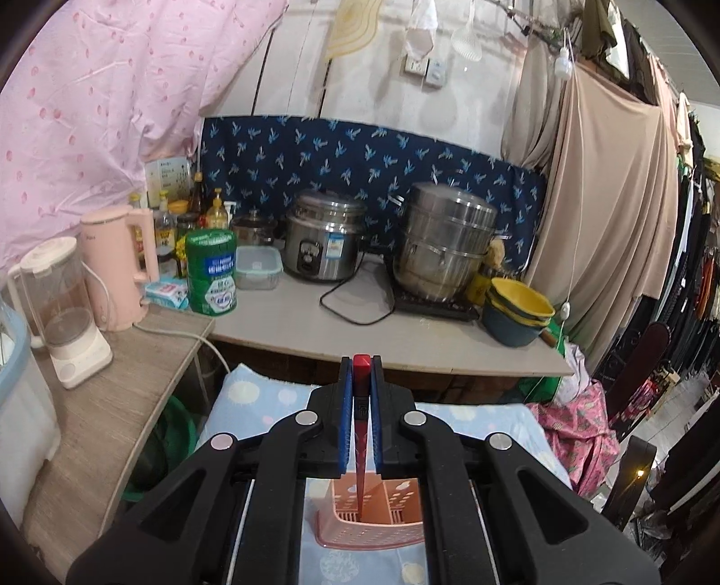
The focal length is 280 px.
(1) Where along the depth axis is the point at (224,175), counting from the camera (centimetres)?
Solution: It's roughly 95.6 centimetres from the lens.
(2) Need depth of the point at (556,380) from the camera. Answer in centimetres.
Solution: Roughly 79.5 centimetres.
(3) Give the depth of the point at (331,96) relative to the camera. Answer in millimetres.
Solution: That's 906 millimetres.
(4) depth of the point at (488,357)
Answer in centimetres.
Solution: 68.5 centimetres or so.
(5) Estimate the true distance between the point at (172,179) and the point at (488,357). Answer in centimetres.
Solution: Just about 119.3 centimetres.
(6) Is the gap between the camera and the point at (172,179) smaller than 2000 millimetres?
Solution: Yes.
